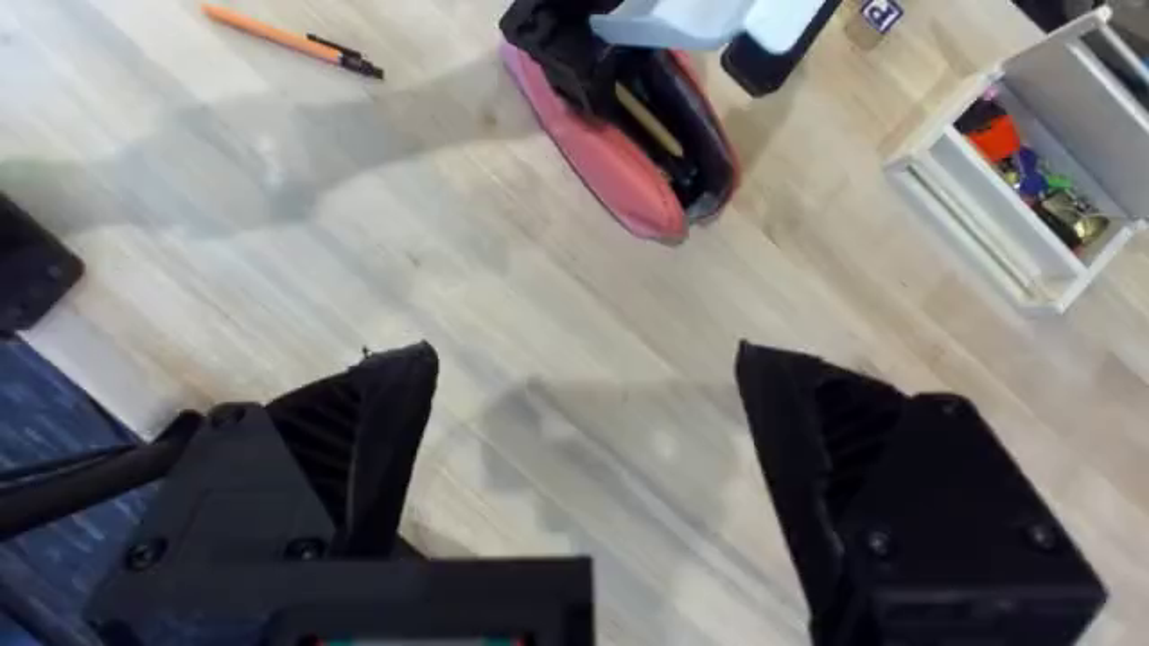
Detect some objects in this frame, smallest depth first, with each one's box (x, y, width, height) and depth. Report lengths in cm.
pink pencil case: [501, 43, 237, 199]; 47.1 cm
white drawer box: [887, 7, 262, 307]; 50.6 cm
orange pen: [203, 4, 179, 75]; 51.8 cm
orange object: [966, 115, 56, 48]; 53.3 cm
gold metallic object: [1072, 215, 38, 31]; 56.3 cm

